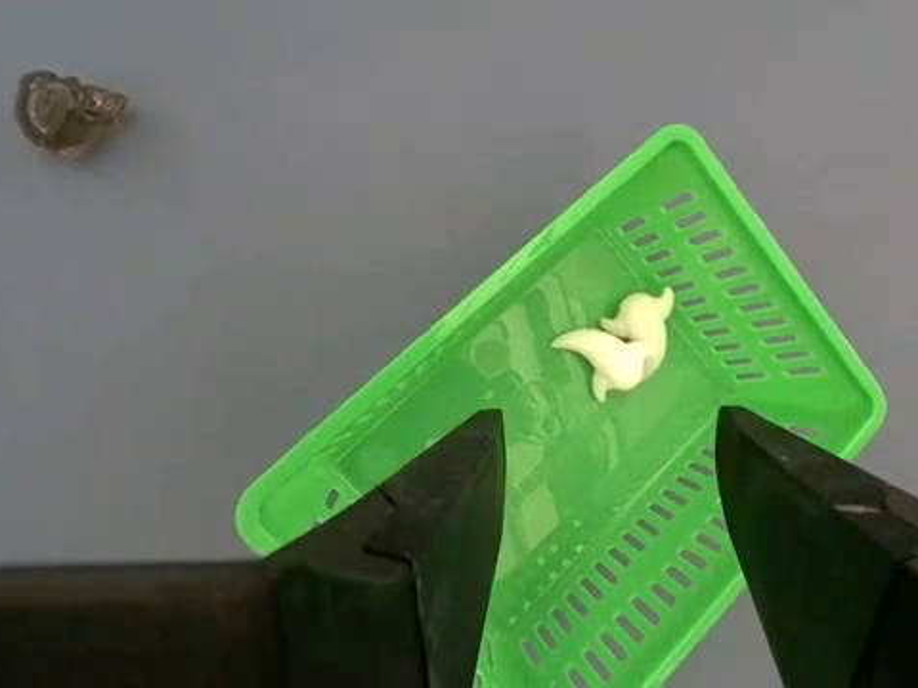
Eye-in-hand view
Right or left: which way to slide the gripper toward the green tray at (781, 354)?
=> For the green tray at (781, 354), it's right.
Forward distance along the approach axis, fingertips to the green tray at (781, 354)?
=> 9.2cm from the fingertips.
